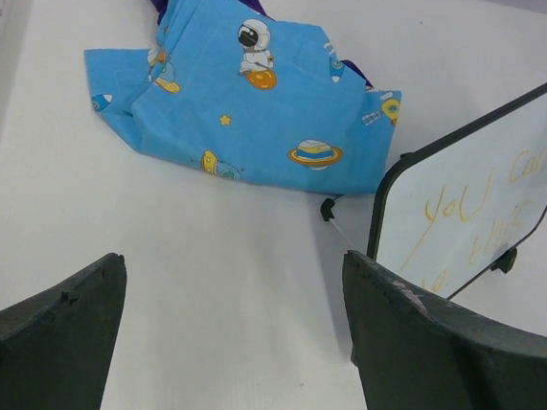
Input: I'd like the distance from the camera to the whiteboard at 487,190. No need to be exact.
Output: Looks like 34 centimetres.
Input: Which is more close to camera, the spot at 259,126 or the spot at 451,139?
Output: The spot at 451,139.
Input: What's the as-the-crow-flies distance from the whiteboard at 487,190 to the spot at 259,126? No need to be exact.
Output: Approximately 21 centimetres.
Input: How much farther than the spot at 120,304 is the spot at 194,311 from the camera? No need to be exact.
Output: Something like 22 centimetres.
